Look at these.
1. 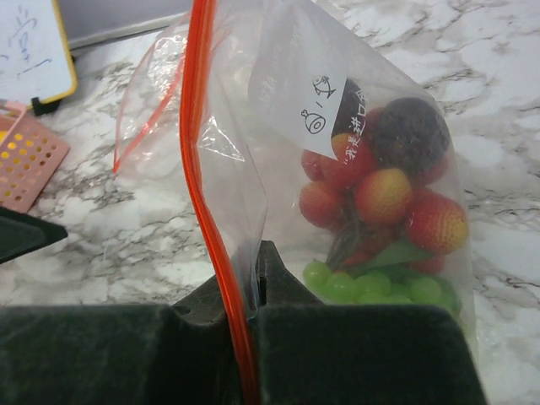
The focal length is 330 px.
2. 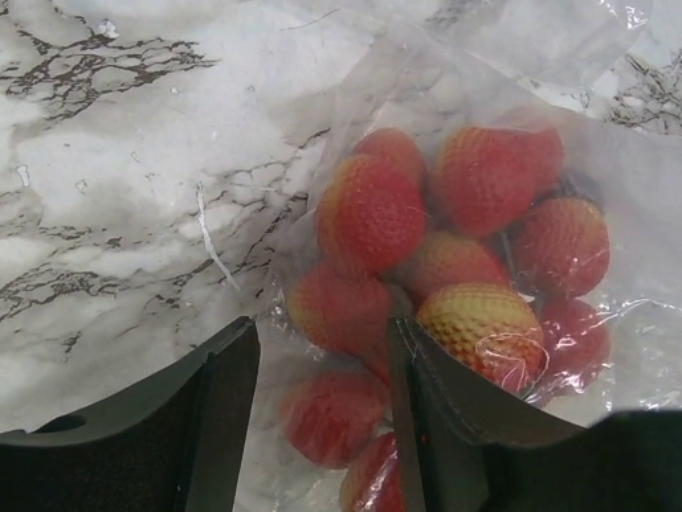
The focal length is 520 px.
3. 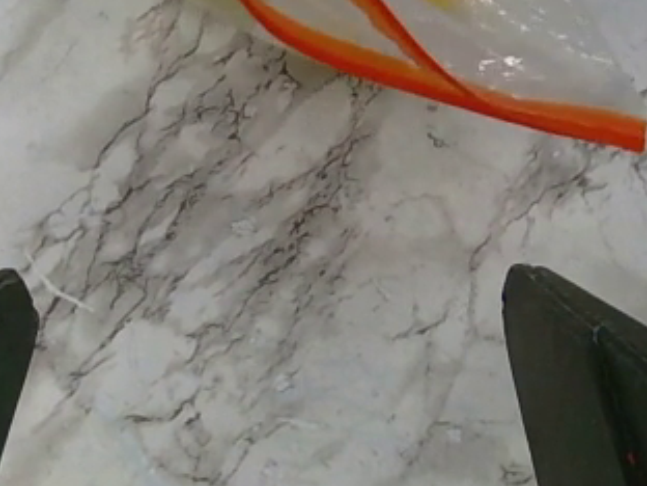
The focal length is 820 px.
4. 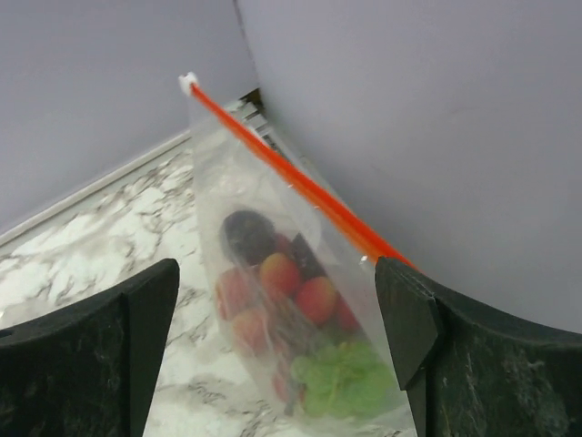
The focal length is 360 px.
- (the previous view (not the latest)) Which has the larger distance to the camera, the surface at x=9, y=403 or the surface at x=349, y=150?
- The surface at x=349, y=150 sits farther back.
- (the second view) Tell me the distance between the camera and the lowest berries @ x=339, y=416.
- The lowest berries @ x=339, y=416 sit about 16.1 cm away.
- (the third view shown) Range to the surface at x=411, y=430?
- I'd say 33.8 cm.
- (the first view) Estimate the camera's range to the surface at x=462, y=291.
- Maybe 25.1 cm.
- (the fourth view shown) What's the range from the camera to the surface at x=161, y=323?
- 12.7 cm.
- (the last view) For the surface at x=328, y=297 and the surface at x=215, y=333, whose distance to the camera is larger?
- The surface at x=215, y=333, by depth.
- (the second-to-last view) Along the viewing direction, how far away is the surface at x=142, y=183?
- That's 35.3 cm.
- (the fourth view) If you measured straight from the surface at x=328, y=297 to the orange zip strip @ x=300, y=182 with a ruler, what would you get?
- They're about 12.4 cm apart.
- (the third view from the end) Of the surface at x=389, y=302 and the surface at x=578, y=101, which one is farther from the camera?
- Farther: the surface at x=578, y=101
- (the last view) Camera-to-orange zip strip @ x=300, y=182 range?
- Looks like 19.5 cm.
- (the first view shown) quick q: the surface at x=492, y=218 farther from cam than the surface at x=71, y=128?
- No
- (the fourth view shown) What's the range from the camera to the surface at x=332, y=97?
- 34.9 cm.
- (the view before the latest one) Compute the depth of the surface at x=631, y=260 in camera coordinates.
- I'd estimate 37.5 cm.
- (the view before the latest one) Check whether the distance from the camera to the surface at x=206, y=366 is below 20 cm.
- No
